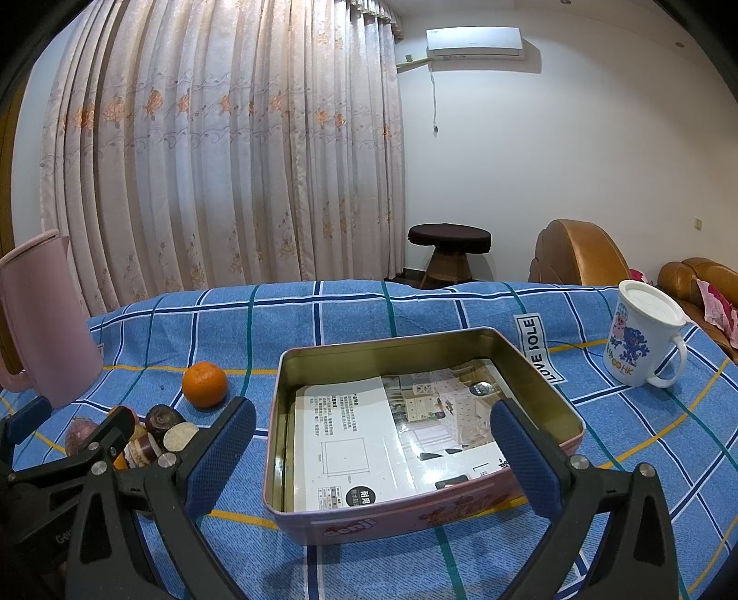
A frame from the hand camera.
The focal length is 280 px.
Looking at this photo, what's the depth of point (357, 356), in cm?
24.9 cm or so.
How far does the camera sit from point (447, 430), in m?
I'd estimate 0.208 m.
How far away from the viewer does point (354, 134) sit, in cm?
That's 163.7 cm.
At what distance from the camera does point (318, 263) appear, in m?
About 1.593 m.
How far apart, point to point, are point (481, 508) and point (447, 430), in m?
About 0.076 m apart.
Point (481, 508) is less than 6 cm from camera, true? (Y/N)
N
